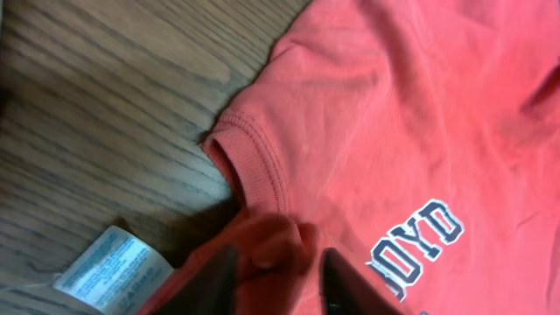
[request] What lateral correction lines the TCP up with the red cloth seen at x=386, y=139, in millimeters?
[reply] Should be 69 mm right.
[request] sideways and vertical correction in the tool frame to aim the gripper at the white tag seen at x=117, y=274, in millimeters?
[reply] The gripper should go 71 mm left and 29 mm down.
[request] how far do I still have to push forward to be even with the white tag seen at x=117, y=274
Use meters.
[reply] Around 0.018 m to go.
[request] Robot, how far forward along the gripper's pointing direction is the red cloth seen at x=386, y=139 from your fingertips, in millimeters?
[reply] Approximately 100 mm.
